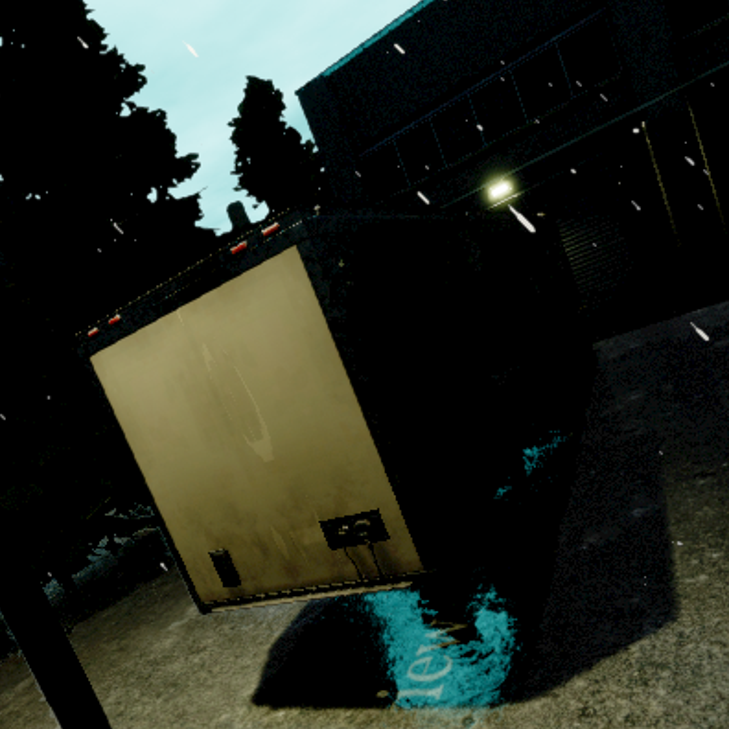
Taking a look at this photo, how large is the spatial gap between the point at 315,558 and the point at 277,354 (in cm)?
151

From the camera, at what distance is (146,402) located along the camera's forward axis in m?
4.43

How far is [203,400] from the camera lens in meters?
4.22

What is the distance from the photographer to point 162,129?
12847mm

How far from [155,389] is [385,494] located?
194 cm

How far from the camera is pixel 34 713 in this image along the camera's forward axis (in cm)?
631

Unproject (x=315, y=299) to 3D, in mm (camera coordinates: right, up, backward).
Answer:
(-326, 389, -3734)

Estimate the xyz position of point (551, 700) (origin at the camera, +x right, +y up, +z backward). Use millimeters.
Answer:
(1256, -2289, -3901)

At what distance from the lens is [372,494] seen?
3.86m

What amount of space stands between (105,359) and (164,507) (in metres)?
1.28

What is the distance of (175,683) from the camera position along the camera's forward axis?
19.3 feet

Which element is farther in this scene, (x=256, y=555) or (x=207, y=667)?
(x=207, y=667)

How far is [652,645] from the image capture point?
4.15 metres

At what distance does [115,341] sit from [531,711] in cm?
399

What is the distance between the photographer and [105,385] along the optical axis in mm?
4560

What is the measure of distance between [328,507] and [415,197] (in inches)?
623

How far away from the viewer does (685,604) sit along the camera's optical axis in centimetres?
449

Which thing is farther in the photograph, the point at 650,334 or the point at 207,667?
the point at 650,334

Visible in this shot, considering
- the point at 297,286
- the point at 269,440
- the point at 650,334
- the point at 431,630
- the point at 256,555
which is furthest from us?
the point at 650,334

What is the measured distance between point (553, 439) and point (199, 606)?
6815 millimetres

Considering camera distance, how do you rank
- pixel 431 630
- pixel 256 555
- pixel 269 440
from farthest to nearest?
pixel 431 630
pixel 256 555
pixel 269 440

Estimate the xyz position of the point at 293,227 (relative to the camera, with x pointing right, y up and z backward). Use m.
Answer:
(-0.45, 0.81, -3.68)

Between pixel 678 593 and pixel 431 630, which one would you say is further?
pixel 431 630
